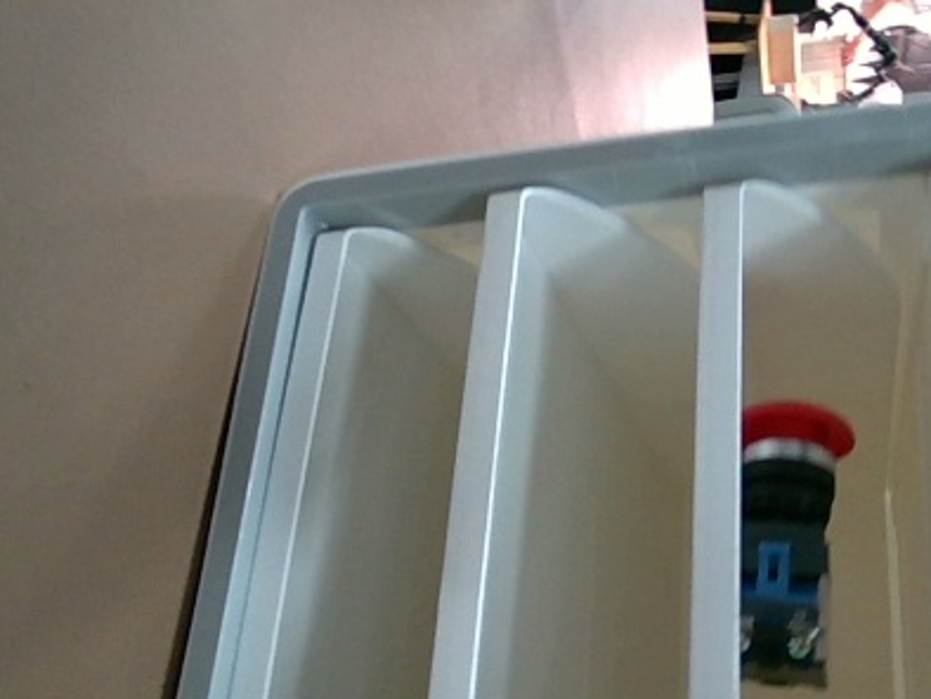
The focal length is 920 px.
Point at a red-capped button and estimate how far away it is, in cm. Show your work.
Position in the image: (795, 513)
Opposite edges: (790, 684), (799, 403)
Apparent size = √((799 − 790)² + (684 − 403)²) = 281 px
Actual size ≈ 7.9 cm
Depth = focal length × actual size / apparent size = 920 × 7.9 / 281 = 25.9 cm
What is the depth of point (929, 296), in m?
0.27
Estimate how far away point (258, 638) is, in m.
0.26
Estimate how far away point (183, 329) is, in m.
0.27
